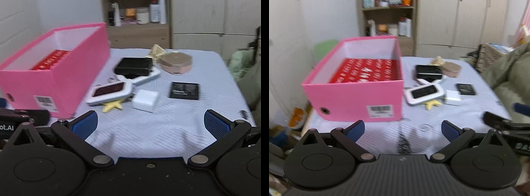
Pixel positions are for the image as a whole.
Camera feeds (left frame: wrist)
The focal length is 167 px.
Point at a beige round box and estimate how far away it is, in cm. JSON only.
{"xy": [177, 61], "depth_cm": 42.8}
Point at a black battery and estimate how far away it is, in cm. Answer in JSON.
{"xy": [184, 90], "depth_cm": 35.4}
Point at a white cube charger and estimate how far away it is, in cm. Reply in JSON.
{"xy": [146, 100], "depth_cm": 30.7}
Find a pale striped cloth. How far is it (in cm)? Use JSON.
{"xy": [172, 127], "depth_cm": 27.4}
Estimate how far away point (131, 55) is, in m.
0.545
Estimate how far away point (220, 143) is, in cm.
6.6
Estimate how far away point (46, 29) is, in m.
1.622
